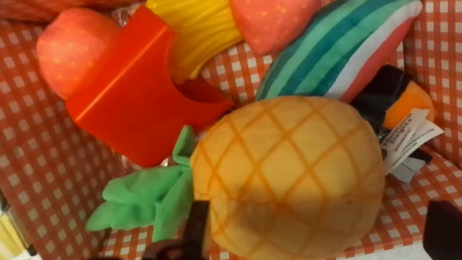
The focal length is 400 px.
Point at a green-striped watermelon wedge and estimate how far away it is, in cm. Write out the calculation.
Position in the image: (339, 44)
Edge pixels: (310, 21), (370, 79)
Size in the image = √((370 - 310)² + (79 - 21)²) = 83 px
Real size ≈ 4.5 cm
Depth = focal length × real size / size in the image = 400 × 4.5 / 83 = 21.7 cm
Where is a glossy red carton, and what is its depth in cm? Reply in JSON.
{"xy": [134, 94], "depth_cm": 20.0}
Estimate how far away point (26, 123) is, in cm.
20.5
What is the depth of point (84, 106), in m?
0.19
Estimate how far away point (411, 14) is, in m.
0.21
